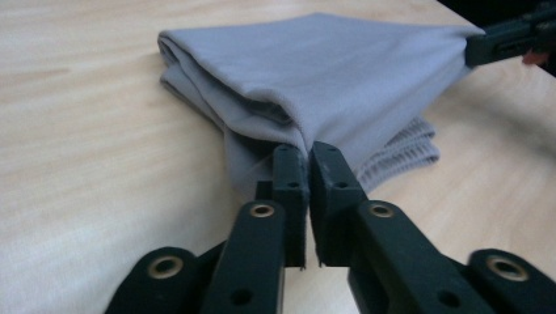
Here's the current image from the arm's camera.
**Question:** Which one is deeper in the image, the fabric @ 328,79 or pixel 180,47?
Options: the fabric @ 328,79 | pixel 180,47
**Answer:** pixel 180,47

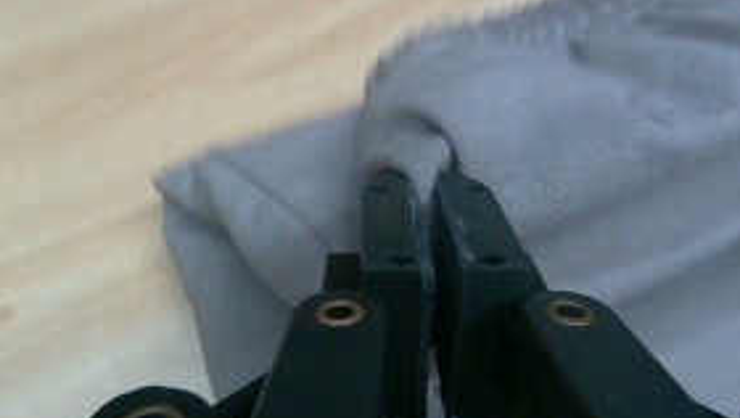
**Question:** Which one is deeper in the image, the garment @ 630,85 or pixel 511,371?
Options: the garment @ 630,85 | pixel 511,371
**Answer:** the garment @ 630,85

